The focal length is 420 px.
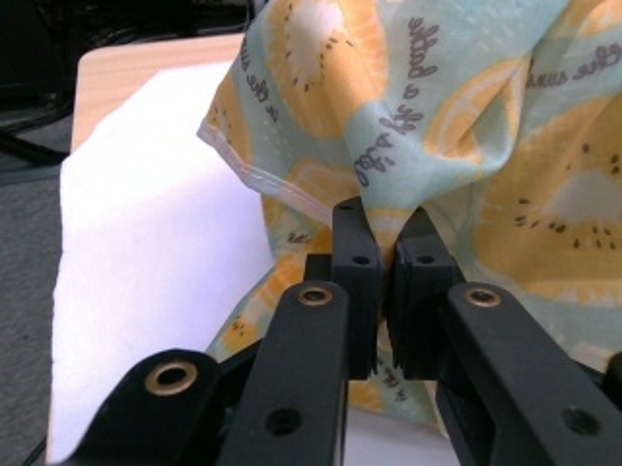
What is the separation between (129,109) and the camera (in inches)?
13.32

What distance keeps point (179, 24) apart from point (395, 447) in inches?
66.33

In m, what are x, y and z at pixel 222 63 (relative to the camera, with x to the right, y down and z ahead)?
(-0.078, -0.152, 0.385)

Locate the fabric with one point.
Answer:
(440, 146)

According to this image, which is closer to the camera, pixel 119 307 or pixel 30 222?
pixel 119 307

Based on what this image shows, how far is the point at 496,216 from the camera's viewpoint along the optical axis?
13.3 cm

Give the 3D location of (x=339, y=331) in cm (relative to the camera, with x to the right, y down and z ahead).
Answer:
(0.5, 1.5, 6.6)

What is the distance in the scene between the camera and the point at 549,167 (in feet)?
0.411

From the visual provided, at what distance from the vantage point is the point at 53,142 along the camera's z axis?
1320 millimetres

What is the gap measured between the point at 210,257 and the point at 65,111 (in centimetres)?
142.0

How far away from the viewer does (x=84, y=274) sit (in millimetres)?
236

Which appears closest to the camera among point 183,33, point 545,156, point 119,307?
point 545,156

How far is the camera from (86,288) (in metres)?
0.231

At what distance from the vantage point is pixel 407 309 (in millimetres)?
84

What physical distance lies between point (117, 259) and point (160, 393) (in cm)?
20.4

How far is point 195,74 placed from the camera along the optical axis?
0.373 metres

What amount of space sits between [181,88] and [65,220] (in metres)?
0.153

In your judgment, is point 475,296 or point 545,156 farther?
point 545,156
